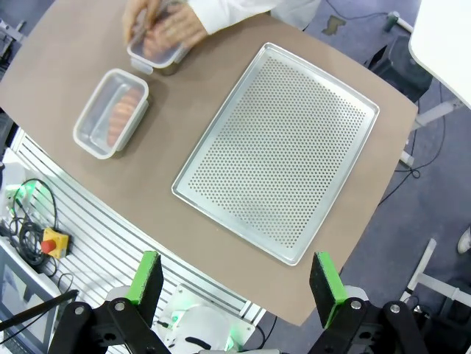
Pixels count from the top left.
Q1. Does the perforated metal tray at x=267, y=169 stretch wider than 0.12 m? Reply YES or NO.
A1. YES

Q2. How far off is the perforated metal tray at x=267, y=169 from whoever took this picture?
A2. about 55.1 cm

